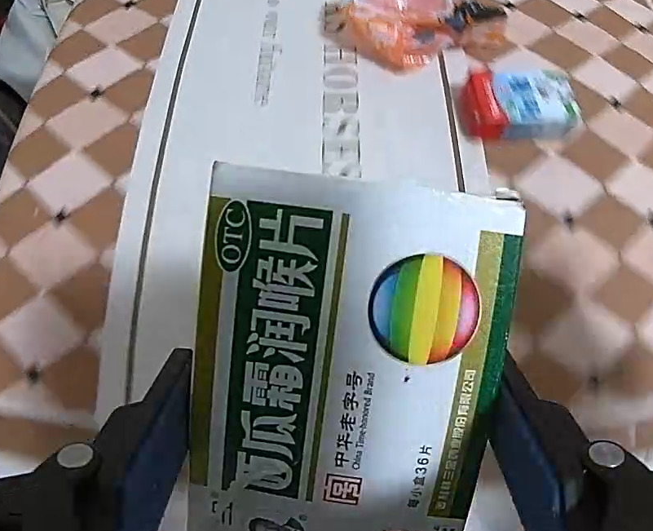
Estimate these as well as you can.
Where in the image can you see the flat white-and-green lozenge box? x=349, y=370
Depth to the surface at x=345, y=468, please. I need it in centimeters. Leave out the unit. 9.5
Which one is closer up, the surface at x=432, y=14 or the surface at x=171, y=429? surface at x=171, y=429
